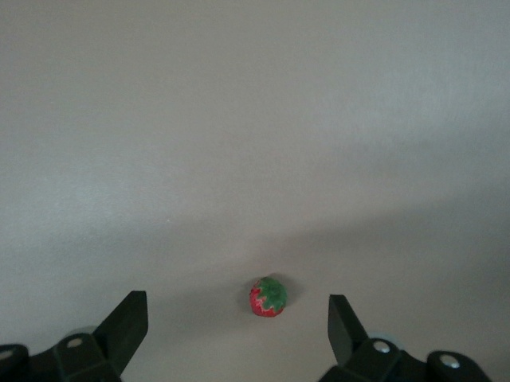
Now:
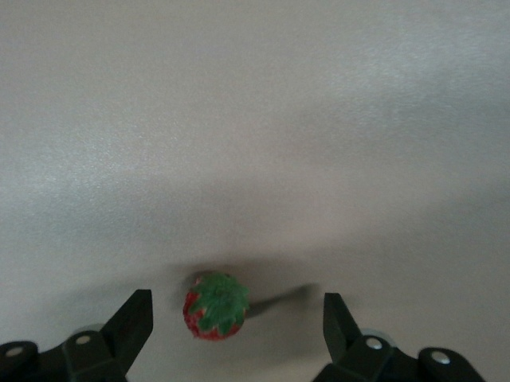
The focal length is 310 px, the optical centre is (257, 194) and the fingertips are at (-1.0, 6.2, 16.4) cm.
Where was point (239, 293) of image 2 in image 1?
[283, 289]
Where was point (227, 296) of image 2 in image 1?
[277, 290]
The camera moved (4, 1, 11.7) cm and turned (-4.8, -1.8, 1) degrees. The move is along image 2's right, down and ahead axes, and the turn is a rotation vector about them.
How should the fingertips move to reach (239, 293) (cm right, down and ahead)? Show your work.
In image 1: (283, 289)
Lens distortion: small
Without the rotation = (283, 289) rotated by (4.8, 1.8, -1) degrees = (294, 261)
Disparity in x = 294 - 239 = 55 px
Pixels from centre = 294 - 257 = 37 px
Depth = (focal length * move right - pixels from centre * move ahead) / disparity = (310 * 4 - 37 * 11.7) / 55 = (1240 - 432.9) / 55 = 807.1 / 55 = 14.7 cm
Right of the camera = (x - centre x) * depth / focal length = (239 - 257) * 14.7 / 310 = -0.9 cm
Down from the camera = (y - centre y) * depth / focal length = (293 - 194) * 14.7 / 310 = 4.7 cm
Offset = (right, down, depth) - fingertips = (-0.9, 4.7, 14.7) - (-1.0, 6.2, 16.4) = (0.1, -1.5, -1.7) cm
Would closing now pinch that exact spot? maybe
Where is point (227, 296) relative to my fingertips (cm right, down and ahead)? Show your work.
In image 1: (277, 290)
Lens distortion: small
Without the rotation = (277, 290) rotated by (4.8, 1.8, -1) degrees = (288, 262)
Disparity in x = 288 - 227 = 61 px
Pixels from centre = 288 - 257 = 31 px
Depth = (focal length * move right - pixels from centre * move ahead) / disparity = (310 * 4 - 31 * 11.7) / 61 = (1240 - 362.7) / 61 = 877.3 / 61 = 14.4 cm
Right of the camera = (x - centre x) * depth / focal length = (227 - 257) * 14.4 / 310 = -1.4 cm
Down from the camera = (y - centre y) * depth / focal length = (296 - 194) * 14.4 / 310 = 4.7 cm
Offset = (right, down, depth) - fingertips = (-1.4, 4.7, 14.4) - (-1.0, 6.2, 16.4) = (-0.4, -1.5, -2.0) cm
Would closing now pinch that exact spot? maybe
